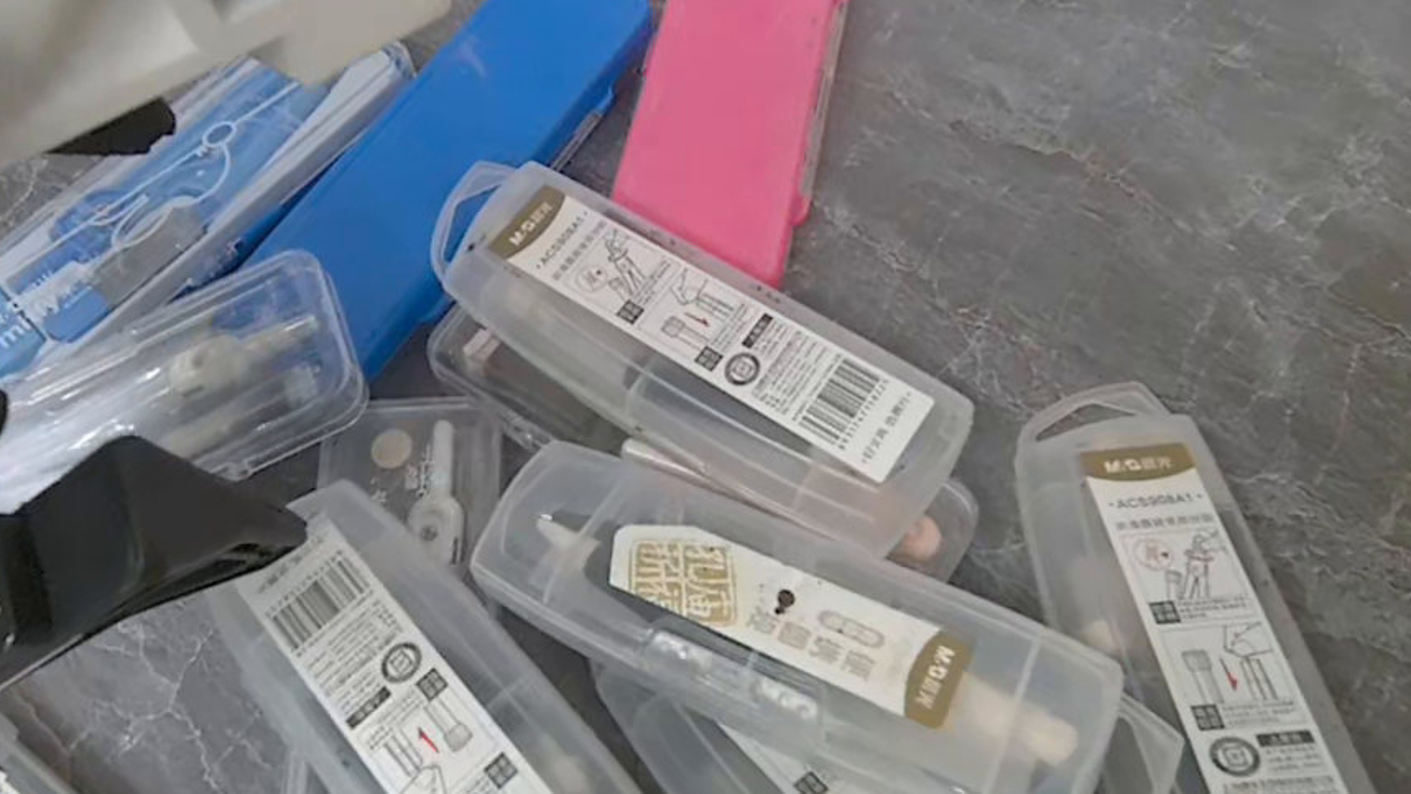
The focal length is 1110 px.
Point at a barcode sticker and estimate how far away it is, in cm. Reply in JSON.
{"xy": [763, 360], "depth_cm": 25.6}
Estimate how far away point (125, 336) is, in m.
0.31
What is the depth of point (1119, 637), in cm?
22.9
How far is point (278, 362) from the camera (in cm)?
28.9
